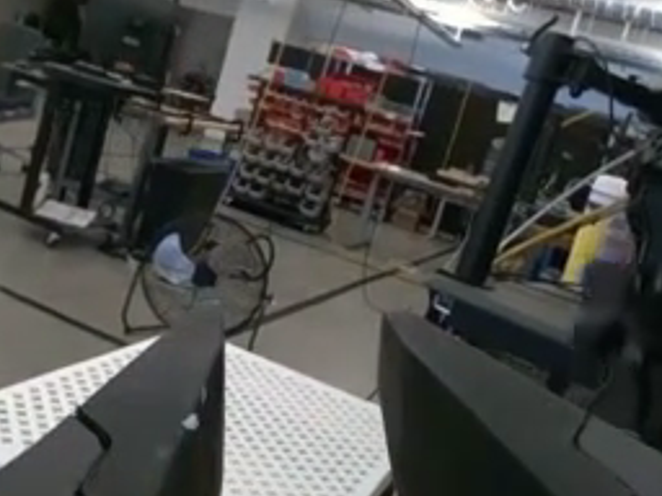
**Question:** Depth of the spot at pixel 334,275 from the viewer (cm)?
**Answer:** Roughly 400.6 cm from the viewpoint.

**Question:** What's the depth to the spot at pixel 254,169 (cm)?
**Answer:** Roughly 464.0 cm.

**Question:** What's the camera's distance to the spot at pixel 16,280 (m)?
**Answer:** About 3.024 m.

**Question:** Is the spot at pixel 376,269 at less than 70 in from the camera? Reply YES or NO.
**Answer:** NO.

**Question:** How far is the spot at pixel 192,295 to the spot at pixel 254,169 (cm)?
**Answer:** Around 146.3 cm.

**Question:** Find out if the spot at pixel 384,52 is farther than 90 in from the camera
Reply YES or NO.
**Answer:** YES.

